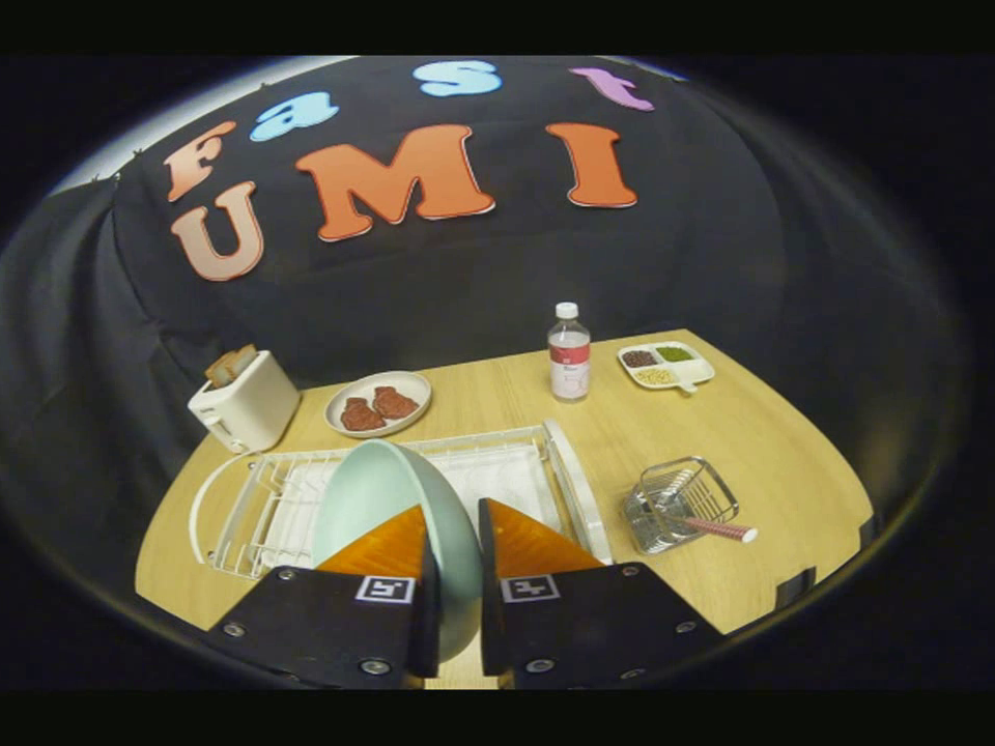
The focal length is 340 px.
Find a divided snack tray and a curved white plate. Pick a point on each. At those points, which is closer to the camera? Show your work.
Divided snack tray: at (669, 374), depth ≈ 48.9 cm
Curved white plate: at (410, 384), depth ≈ 62.5 cm
Compare the depths: 48.9 < 62.5
Answer: divided snack tray
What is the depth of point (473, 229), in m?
0.553
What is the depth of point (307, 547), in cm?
34.2
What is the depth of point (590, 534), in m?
0.205
